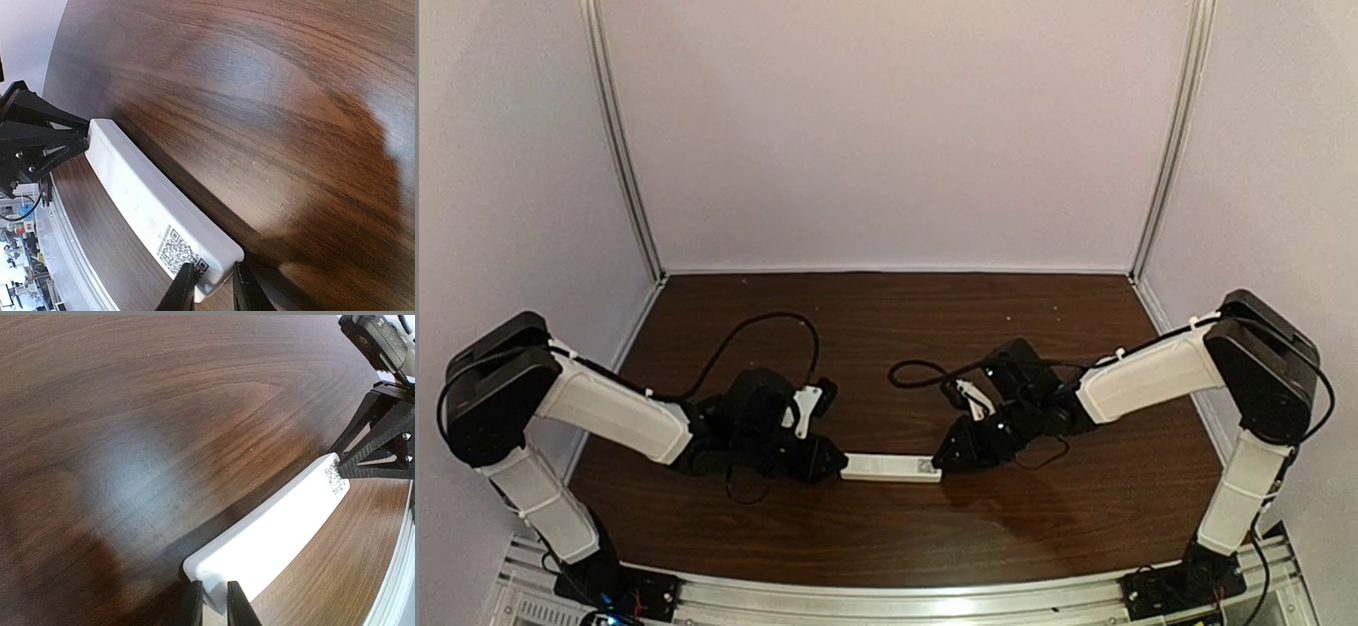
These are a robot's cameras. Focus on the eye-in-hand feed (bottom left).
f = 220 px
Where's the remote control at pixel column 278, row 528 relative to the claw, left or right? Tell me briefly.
Right, no doubt.
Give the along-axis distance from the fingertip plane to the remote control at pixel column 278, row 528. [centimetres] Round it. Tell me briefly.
3 cm in the pointing direction.
